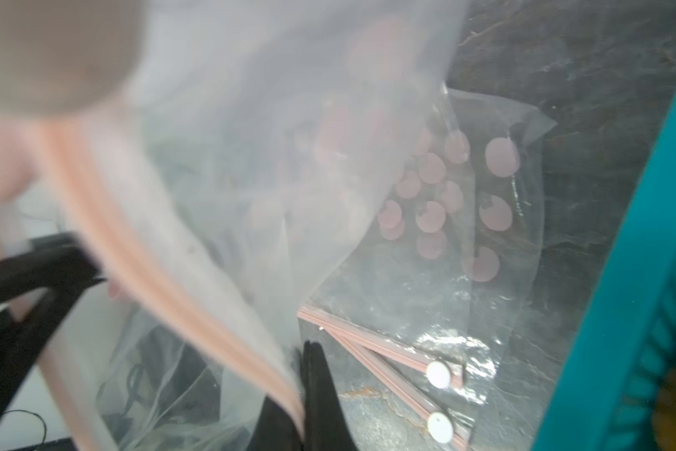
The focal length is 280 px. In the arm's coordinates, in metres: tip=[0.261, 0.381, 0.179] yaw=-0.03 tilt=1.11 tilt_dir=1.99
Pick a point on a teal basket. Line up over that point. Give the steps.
Teal basket: pixel (615, 365)
Spot straight below the gripper: (302, 358)
Error right in the image ~ 0.078 m
Error up in the image ~ -0.001 m
Image right, in the arm's axes = (cos(yaw), sin(yaw)) = (cos(-0.03), sin(-0.03)) = (1.000, -0.030)
Image up, in the arm's axes = (-sin(yaw), cos(yaw)) = (0.030, 1.000)
Move = error right * image right + error up * image up = 0.078 * (1.000, -0.030) + (-0.001) * (0.030, 1.000) = (0.078, -0.003) m
Target = tip + move = (0.261, 0.381) + (0.078, -0.003) = (0.339, 0.378) m
Length of the move = sqrt(0.078**2 + (-0.003)**2) = 0.078 m
Lined up to begin with (within 0.02 m)? 0.078 >= 0.02, so no
